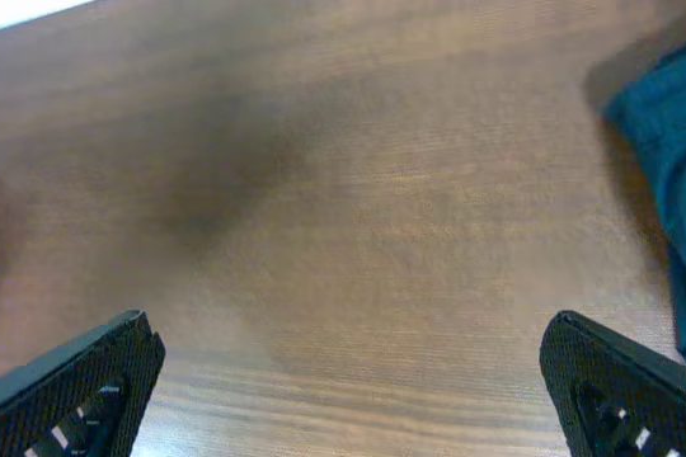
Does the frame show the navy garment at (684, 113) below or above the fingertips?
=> Above.
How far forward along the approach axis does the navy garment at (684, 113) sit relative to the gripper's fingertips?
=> ~159 millimeters.
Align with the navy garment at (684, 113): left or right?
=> Right.
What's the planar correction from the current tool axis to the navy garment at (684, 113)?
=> Right 183 millimeters / up 35 millimeters.
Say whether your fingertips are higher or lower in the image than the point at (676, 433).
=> Higher.
